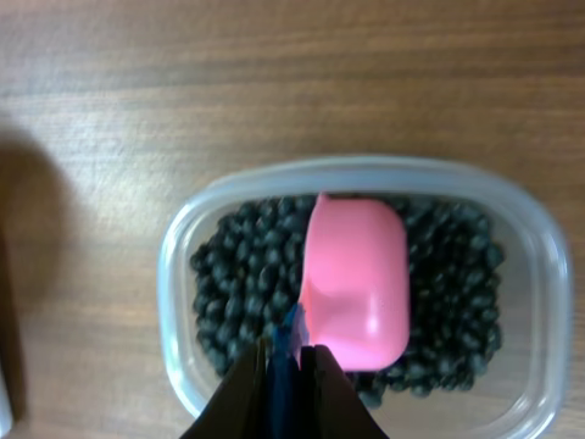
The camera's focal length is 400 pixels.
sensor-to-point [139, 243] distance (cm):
25.2
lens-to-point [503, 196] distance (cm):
13.9
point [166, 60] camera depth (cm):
23.4
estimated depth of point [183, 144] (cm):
23.8
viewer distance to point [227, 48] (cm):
22.6
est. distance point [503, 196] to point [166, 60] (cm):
19.7
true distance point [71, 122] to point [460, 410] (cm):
29.4
